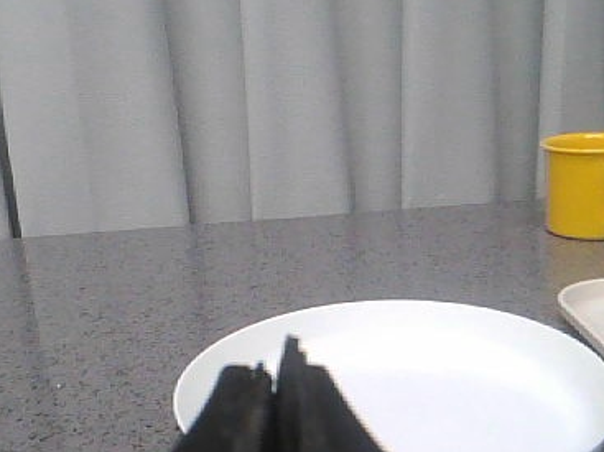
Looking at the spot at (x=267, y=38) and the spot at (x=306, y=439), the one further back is the spot at (x=267, y=38).
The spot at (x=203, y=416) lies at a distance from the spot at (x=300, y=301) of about 0.414 m.
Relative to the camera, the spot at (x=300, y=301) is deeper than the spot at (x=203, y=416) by 0.414 m.
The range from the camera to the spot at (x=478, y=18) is 0.707 m.
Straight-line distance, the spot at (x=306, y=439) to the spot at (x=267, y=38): 0.630 m.
